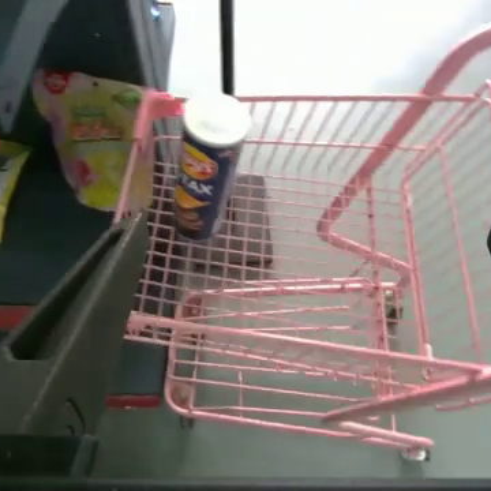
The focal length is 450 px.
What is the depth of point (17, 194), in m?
0.713
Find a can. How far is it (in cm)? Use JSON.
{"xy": [216, 113], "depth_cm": 44.6}
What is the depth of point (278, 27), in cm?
175.0
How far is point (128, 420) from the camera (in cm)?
105.6
